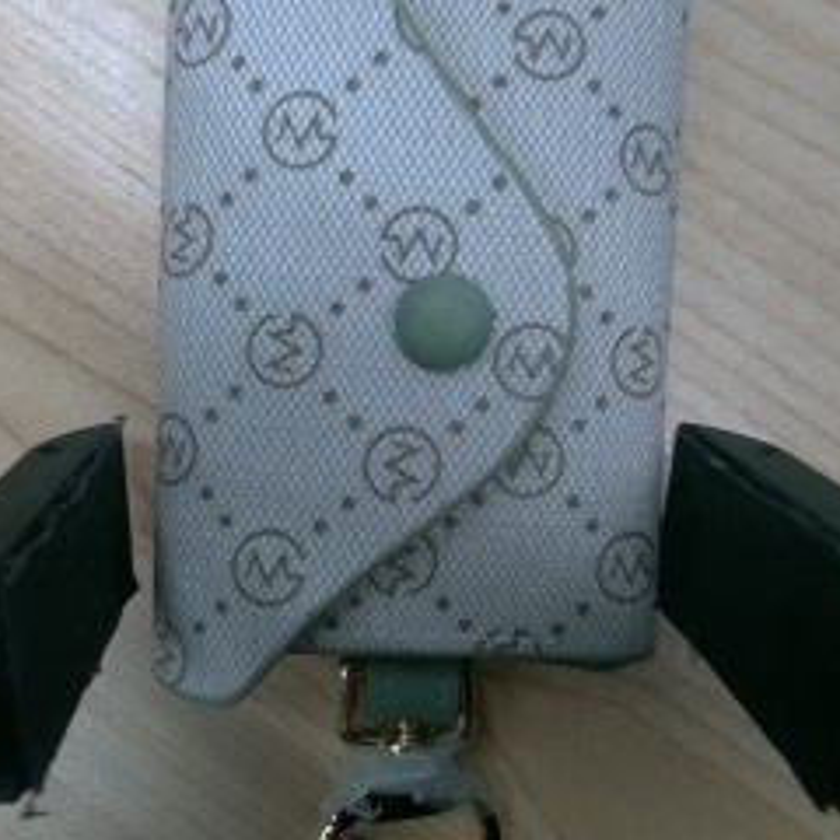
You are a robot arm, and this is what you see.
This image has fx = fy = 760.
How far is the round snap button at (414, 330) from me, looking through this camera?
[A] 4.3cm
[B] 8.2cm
B

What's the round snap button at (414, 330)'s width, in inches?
0.4in

